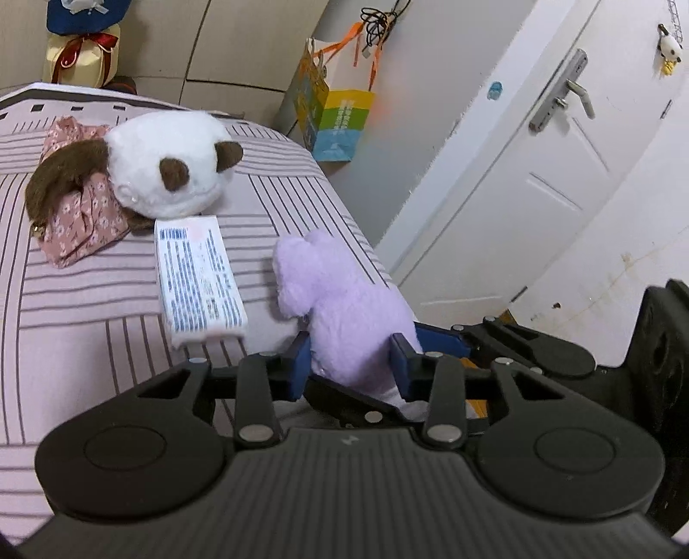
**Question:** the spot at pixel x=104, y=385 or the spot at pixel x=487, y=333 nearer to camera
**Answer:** The spot at pixel x=104, y=385

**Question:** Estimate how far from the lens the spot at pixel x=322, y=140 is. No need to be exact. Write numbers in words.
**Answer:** Sixty-four centimetres

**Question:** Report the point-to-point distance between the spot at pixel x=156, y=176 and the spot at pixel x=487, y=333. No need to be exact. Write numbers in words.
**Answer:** Twenty-one centimetres

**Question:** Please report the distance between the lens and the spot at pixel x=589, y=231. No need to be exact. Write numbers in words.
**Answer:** One hundred five centimetres

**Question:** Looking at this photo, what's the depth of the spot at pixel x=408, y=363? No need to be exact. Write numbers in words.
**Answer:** Eleven centimetres

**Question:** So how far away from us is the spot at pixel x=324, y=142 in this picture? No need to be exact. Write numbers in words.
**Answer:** Sixty-five centimetres

